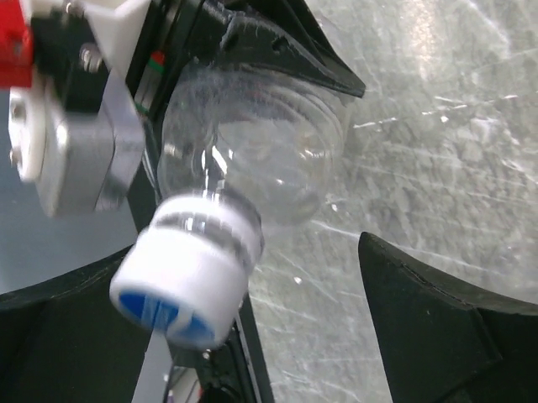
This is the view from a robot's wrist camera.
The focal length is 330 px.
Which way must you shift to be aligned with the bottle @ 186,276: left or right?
left
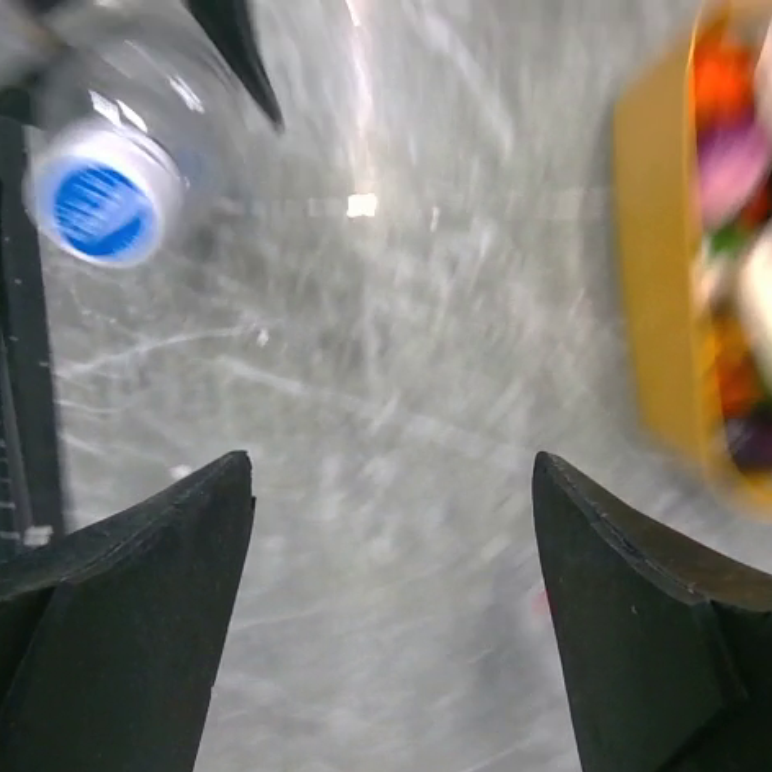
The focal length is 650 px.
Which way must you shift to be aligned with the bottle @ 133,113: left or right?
left
